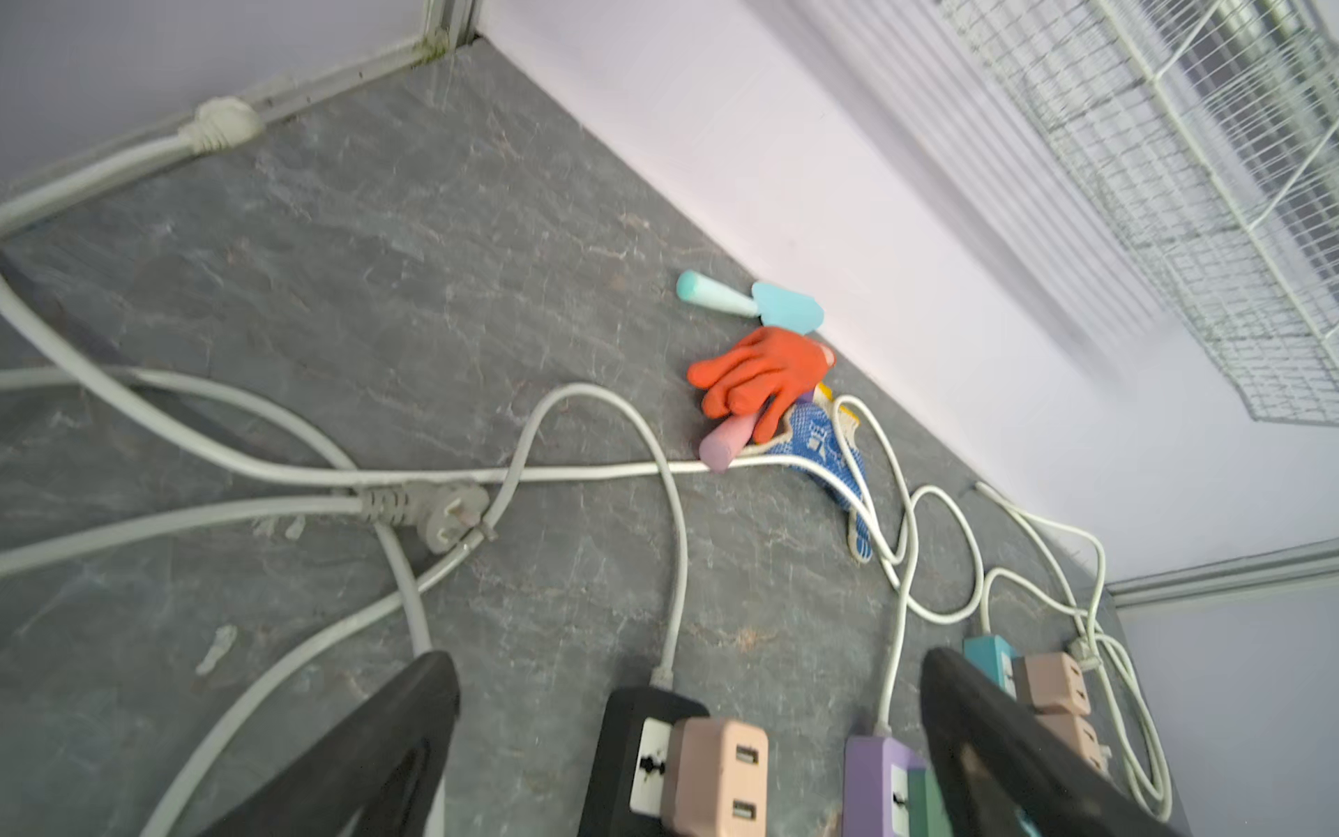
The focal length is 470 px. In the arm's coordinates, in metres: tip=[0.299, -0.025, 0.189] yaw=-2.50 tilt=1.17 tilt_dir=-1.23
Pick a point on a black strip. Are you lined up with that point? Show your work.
Black strip: pixel (623, 761)
Spot straight below the gripper: (451, 733)
Gap right in the image ≈ 0.073 m
Gap up in the image ≈ -0.011 m
Image right, in the arm's axes = (cos(yaw), sin(yaw)) = (cos(-2.50), sin(-2.50)) = (-0.801, -0.598)
Image up, in the arm's axes = (-sin(yaw), cos(yaw)) = (0.598, -0.801)
Move = gap right × image right + gap up × image up = 0.073 × (-0.801, -0.598) + (-0.011) × (0.598, -0.801) = (-0.065, -0.035) m
Target = tip + move = (0.299, -0.025) + (-0.065, -0.035) = (0.234, -0.060) m
Length of the move = √((-0.065)² + (-0.035)²) = 0.074 m
Lined up (within 0.02 m)? 0.074 ≥ 0.02, so no
